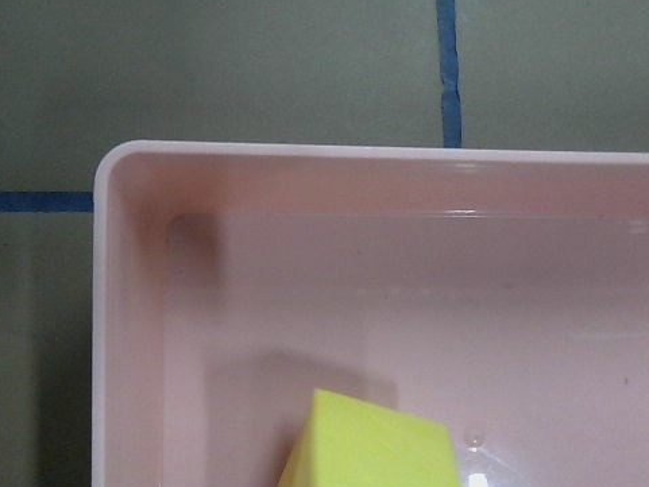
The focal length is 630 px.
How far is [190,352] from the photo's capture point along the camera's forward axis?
29.9cm

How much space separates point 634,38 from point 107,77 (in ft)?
0.92

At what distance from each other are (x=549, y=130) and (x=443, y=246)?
8.6cm

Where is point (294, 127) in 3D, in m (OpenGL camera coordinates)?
(-0.015, 0.059, -0.318)

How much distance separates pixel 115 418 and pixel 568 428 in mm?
225

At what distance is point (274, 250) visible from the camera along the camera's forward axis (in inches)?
12.15

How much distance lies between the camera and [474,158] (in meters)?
0.22

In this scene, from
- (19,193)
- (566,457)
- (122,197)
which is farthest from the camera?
(566,457)

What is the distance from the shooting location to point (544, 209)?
0.32m

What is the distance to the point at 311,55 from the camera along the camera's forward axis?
0.32 m

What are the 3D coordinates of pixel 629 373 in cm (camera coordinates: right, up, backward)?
(15.6, -6.6, -32.9)

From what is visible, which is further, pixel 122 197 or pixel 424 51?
pixel 424 51

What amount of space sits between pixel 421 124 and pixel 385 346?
115 mm

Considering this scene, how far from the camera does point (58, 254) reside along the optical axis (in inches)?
11.69

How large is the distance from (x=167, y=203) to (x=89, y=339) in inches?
3.05

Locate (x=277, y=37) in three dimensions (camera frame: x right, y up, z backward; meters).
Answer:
(-0.024, 0.106, -0.322)

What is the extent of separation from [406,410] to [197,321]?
0.11 m

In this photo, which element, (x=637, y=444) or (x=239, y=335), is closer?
(x=239, y=335)

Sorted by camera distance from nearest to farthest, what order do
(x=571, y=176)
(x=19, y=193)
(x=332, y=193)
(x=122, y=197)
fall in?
(x=122, y=197) → (x=571, y=176) → (x=332, y=193) → (x=19, y=193)

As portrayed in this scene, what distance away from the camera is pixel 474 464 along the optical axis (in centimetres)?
31.3

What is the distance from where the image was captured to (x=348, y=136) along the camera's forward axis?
0.32 meters

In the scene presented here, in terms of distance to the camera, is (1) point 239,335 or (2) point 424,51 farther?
(2) point 424,51

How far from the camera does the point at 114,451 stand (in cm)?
21.0
